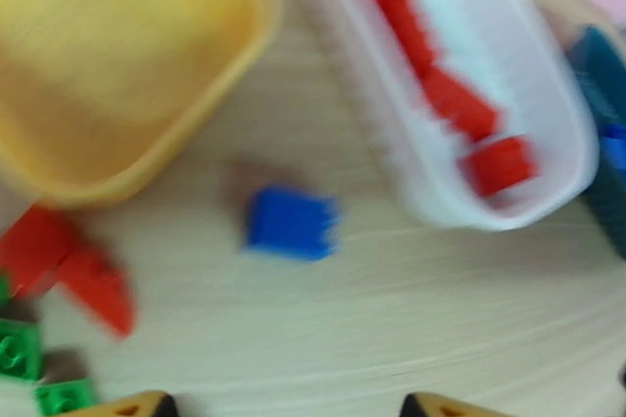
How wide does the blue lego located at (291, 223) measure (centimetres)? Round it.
4cm
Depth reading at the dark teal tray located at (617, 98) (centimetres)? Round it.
32cm
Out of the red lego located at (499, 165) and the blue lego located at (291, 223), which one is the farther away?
the red lego
